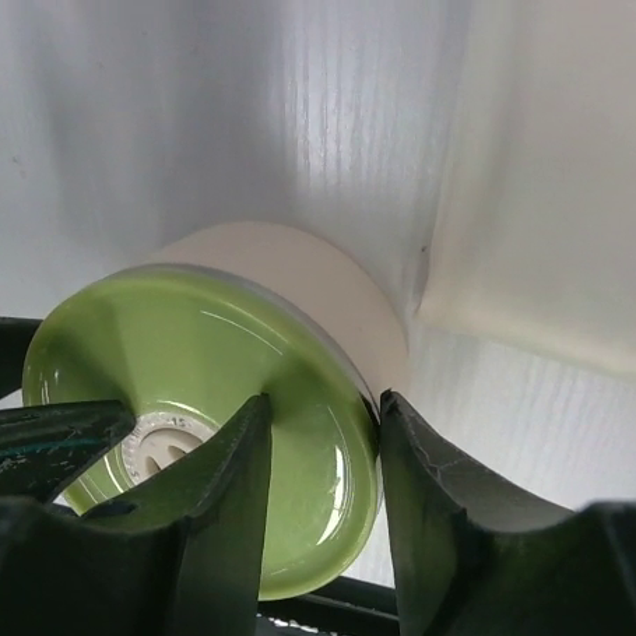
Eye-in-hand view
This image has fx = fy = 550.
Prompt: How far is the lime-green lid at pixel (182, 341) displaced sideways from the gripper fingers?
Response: 3.9 centimeters left

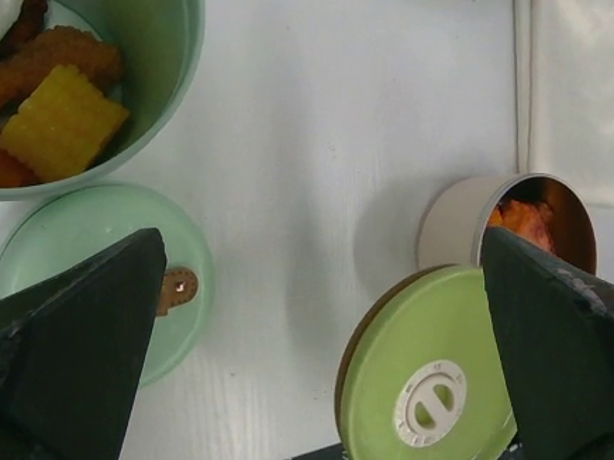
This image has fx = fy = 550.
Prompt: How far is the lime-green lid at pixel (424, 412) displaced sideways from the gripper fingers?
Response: 4.7 centimeters right

